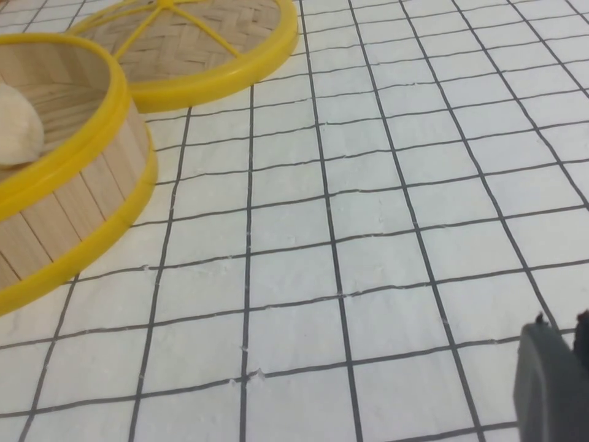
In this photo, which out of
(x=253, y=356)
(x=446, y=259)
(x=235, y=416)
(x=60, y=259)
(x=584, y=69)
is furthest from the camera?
(x=584, y=69)

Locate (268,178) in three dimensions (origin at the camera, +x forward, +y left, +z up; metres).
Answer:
(0.367, 0.017, 0.027)

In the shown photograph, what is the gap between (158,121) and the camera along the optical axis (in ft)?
1.45

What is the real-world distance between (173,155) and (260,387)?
20.7 centimetres

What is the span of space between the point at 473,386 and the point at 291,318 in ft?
0.31

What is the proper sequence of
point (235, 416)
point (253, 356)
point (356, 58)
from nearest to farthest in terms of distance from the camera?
point (235, 416), point (253, 356), point (356, 58)

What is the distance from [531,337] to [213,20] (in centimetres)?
44.9

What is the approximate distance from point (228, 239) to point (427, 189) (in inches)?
4.84

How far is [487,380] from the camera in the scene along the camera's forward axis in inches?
9.18

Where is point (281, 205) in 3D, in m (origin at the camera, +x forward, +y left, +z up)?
(0.345, 0.008, 0.010)

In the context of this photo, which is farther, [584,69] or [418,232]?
[584,69]

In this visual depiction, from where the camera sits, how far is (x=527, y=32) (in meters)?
0.46

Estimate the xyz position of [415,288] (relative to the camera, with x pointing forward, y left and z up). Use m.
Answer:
(0.278, -0.062, -0.035)

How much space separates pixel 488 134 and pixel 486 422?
20.8 centimetres

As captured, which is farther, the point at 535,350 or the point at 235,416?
the point at 235,416

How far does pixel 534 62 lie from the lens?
42.3 centimetres

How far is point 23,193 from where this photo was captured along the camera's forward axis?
290mm

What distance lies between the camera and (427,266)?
28.8 cm

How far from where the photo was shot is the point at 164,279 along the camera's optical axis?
0.31 meters

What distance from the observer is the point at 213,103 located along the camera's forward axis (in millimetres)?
451

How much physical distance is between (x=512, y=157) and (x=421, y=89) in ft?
0.35

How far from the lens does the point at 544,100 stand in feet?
1.26

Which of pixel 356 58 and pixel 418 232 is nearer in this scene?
pixel 418 232
